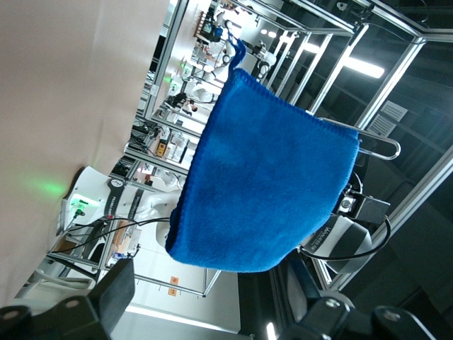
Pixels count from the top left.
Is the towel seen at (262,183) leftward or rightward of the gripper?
Right, no doubt.

